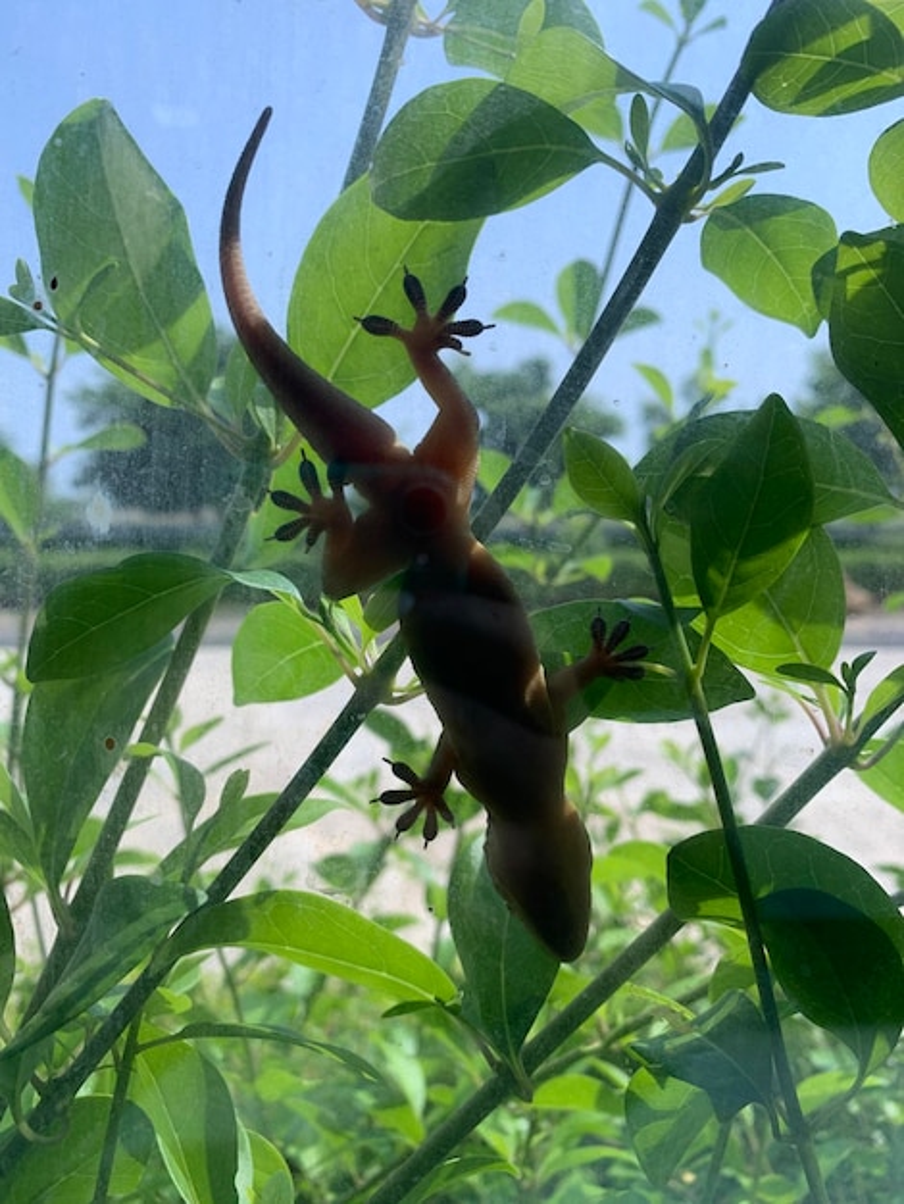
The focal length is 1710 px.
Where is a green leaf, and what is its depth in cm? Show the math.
Location: (124, 258)
Edges: (66, 120), (181, 404)
Size in the image = sqrt((181 - 66)^2 + (404 - 120)^2) = 306 px
Actual size: about 4.4 cm
Depth = focal length * actual size / size in the image = 1710 * 4.4 / 306 = 24.6 cm
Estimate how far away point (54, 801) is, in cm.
24.0
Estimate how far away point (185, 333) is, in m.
0.25
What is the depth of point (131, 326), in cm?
24.5
